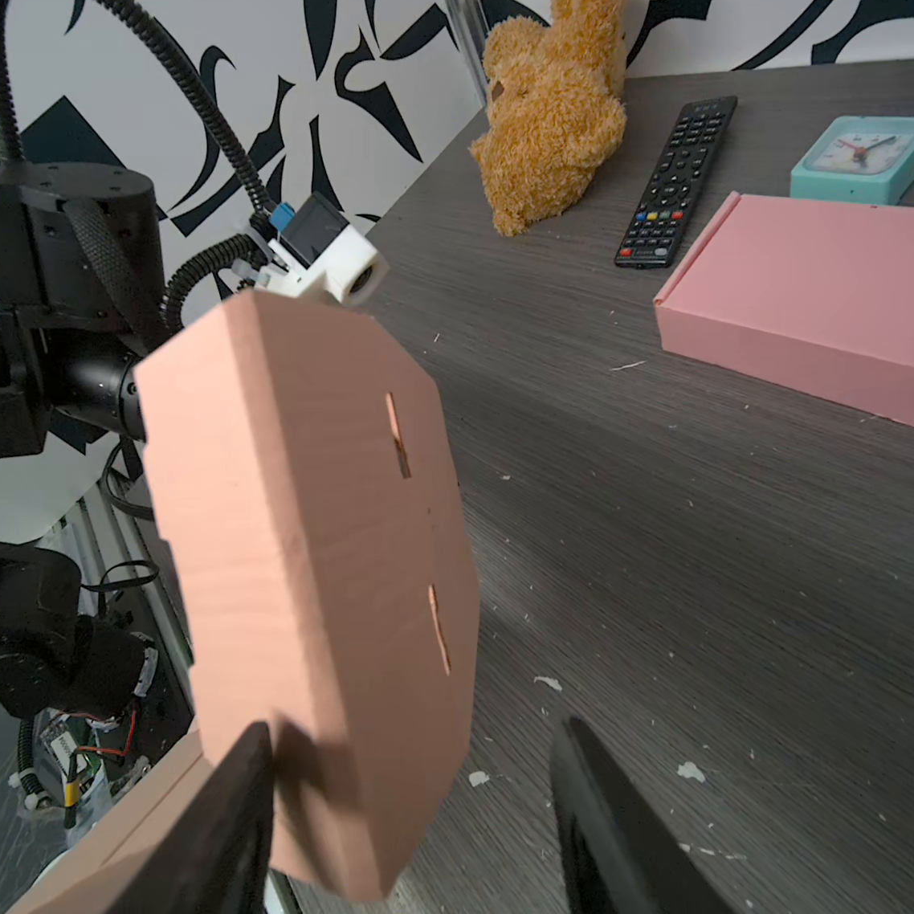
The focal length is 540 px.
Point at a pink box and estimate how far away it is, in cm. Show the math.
Location: (839, 299)
Endpoints: (812, 394), (869, 205)
Size in pixels = √((869 - 812)² + (394 - 205)²) = 197 px
Actual size ≈ 11.1 cm
Depth = focal length × actual size / size in pixels = 540 × 11.1 / 197 = 30.4 cm
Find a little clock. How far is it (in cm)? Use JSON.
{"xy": [871, 156], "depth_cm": 35.6}
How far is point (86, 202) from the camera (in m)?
0.23
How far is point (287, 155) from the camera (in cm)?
68.6
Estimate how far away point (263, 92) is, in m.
0.64
